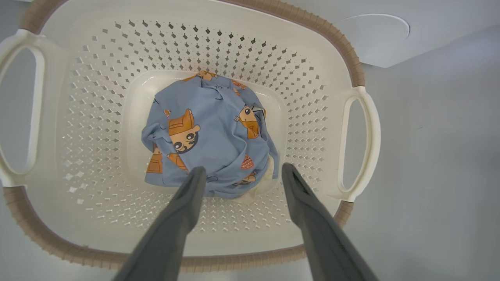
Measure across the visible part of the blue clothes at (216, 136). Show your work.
Actual size ≈ 19.4 cm
Edges: (147, 121), (276, 149)
Size in the image = √((276 - 147)² + (149 - 121)²) = 132 px
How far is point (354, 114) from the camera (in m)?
0.360
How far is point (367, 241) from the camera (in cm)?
36.8
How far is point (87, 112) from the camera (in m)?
0.206
